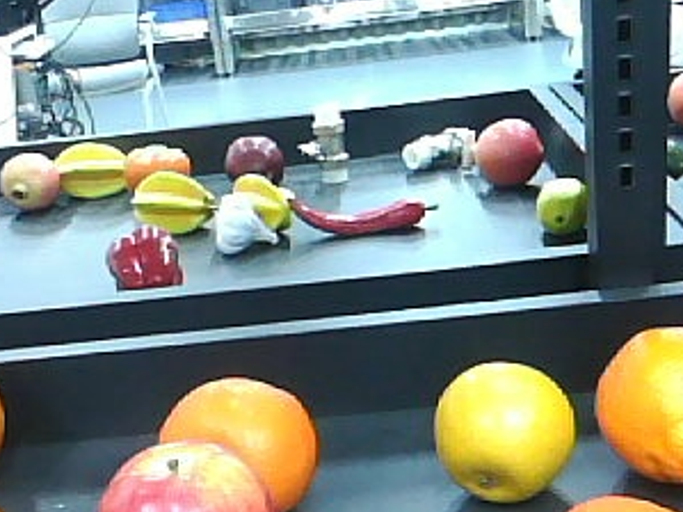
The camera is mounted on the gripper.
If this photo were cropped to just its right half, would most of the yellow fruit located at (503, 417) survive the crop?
yes
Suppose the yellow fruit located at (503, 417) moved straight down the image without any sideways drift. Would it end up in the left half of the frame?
no
